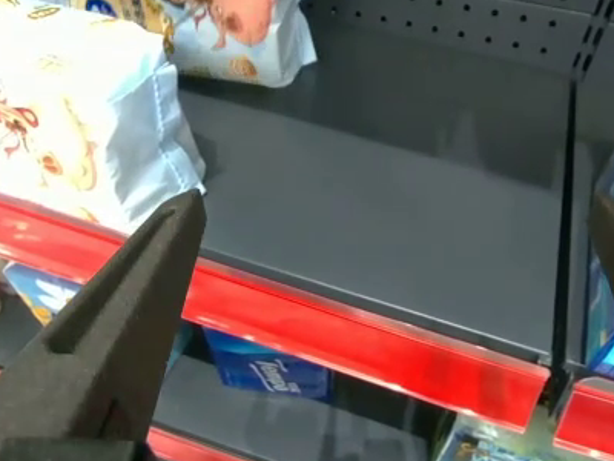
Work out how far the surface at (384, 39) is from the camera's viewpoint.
around 47.0 centimetres

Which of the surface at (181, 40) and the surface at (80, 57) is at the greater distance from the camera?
the surface at (181, 40)

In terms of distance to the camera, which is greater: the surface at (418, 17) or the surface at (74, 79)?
the surface at (418, 17)

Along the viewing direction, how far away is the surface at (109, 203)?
around 28.9 centimetres

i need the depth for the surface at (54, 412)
around 7.0 centimetres

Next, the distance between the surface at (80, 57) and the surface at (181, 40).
around 16.1 centimetres

